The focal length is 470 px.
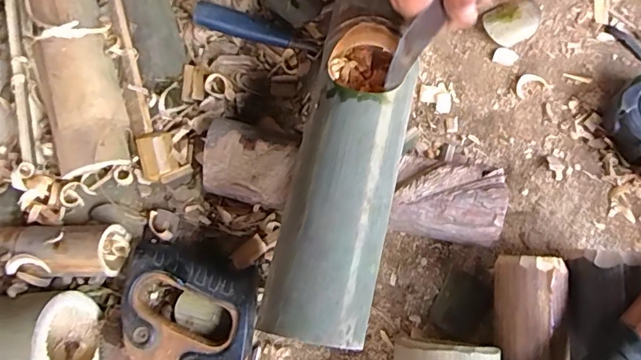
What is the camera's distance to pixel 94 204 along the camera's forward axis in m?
0.444

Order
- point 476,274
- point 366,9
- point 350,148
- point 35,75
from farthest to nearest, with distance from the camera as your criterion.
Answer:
1. point 35,75
2. point 476,274
3. point 366,9
4. point 350,148

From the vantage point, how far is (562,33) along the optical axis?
18.65 inches

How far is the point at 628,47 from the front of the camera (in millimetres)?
464

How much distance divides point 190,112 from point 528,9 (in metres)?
0.357

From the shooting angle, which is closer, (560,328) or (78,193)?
(560,328)

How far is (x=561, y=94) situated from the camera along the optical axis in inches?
18.02

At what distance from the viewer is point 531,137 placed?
0.451m

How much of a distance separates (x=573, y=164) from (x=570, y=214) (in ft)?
0.162

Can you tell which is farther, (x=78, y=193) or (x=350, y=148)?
(x=78, y=193)

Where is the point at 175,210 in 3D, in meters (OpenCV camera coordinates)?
(-0.134, 0.029, 0.438)

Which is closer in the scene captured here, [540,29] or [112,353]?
[112,353]

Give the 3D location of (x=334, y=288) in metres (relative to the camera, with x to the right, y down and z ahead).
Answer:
(0.010, 0.072, 0.309)

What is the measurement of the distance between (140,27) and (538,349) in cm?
47.4

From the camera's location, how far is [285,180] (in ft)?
1.394

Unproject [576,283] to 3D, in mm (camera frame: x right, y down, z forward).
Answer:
(207, 84, 364)

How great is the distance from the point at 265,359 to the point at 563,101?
1.246 ft

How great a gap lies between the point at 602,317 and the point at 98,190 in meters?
0.444

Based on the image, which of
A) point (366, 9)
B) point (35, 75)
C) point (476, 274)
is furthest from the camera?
point (35, 75)

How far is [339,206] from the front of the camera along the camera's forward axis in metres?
0.326

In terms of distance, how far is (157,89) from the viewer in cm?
46.7

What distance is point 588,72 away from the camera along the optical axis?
462 millimetres

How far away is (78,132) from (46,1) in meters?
0.153
